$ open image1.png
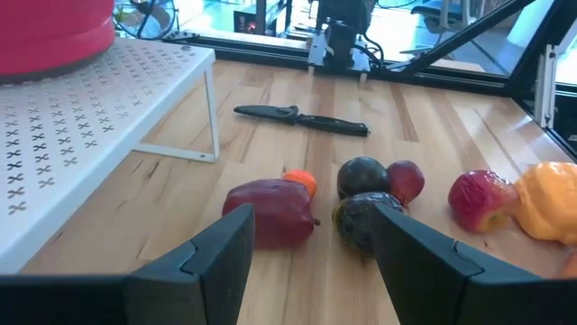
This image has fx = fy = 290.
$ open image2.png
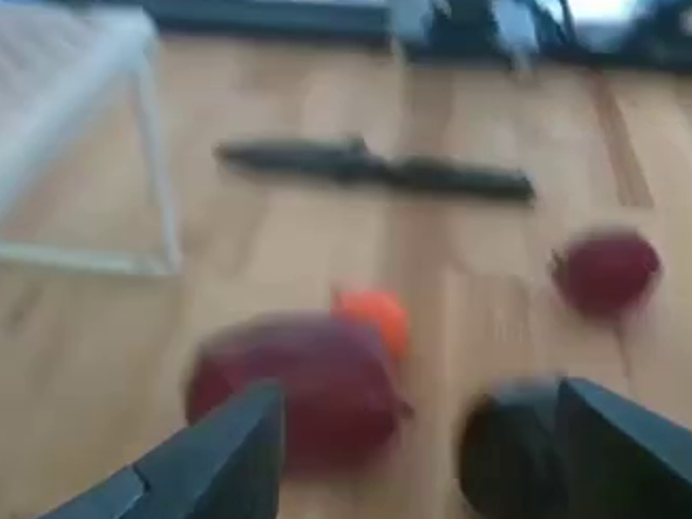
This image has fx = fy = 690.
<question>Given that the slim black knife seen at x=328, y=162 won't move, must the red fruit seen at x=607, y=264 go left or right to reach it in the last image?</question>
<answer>Left</answer>
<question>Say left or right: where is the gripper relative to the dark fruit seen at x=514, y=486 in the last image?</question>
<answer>Left</answer>
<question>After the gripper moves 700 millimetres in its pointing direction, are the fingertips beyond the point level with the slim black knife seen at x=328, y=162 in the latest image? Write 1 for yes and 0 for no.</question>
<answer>1</answer>
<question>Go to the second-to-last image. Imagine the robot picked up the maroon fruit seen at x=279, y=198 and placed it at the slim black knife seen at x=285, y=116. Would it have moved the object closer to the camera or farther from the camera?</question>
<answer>Farther</answer>
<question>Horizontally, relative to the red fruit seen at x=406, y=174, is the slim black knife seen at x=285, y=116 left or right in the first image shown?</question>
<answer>Left</answer>
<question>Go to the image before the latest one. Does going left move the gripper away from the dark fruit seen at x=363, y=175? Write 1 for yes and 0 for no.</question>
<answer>1</answer>
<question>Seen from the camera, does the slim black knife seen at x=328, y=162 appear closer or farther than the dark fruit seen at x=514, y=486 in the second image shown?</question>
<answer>Farther</answer>
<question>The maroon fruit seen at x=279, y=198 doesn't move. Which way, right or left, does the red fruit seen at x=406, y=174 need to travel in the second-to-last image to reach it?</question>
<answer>Left</answer>
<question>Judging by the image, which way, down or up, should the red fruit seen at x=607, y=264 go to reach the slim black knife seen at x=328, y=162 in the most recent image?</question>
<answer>Up</answer>
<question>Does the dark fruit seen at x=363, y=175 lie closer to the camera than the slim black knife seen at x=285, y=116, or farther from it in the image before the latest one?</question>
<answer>Closer</answer>
